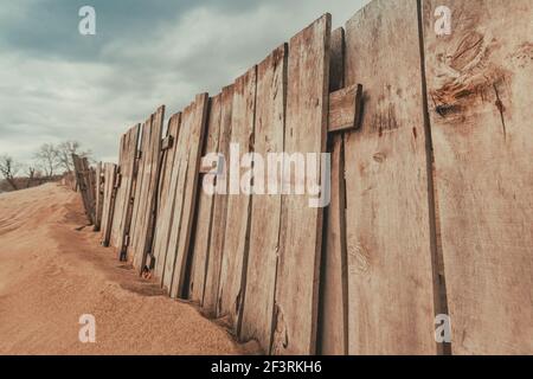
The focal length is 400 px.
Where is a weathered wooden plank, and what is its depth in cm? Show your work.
Position in the image: (297, 206)
Opposite edges: (293, 353), (312, 24)
Size in the image = √((312 - 293)² + (353 - 24)²) = 330 px
Physical size ≈ 165.0 cm
Distance from the camera = focal length × physical size / size in the image = 400 × 165.0 / 330 = 200.0 cm
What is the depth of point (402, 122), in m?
1.625
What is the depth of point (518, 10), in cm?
130.4
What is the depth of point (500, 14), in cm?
134.7
